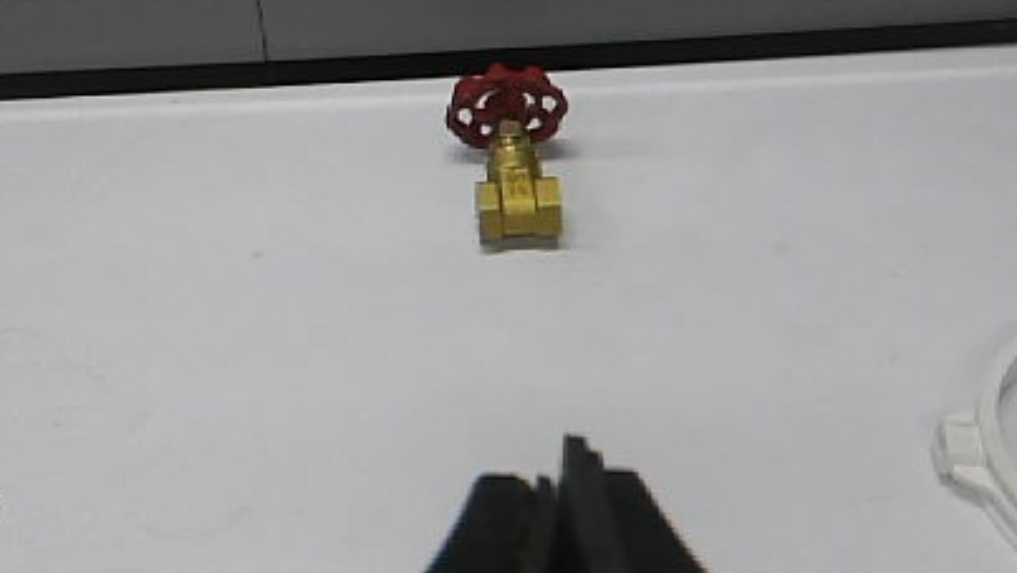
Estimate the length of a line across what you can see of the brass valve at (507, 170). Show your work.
Real size ~ 7.3 cm
Edge pixels: (507, 69), (507, 238)
Size in the image = 238 - 69 = 169 px
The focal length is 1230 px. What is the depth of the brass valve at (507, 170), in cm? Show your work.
Distance = focal length * real size / size in the image = 1230 * 7.3 / 169 = 53.1 cm
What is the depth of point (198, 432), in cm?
43.5
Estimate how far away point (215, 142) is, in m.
0.553
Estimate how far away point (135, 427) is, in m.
0.435
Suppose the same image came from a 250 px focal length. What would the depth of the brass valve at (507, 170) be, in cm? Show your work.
Distance = focal length * real size / size in the image = 250 * 7.3 / 169 = 10.8 cm
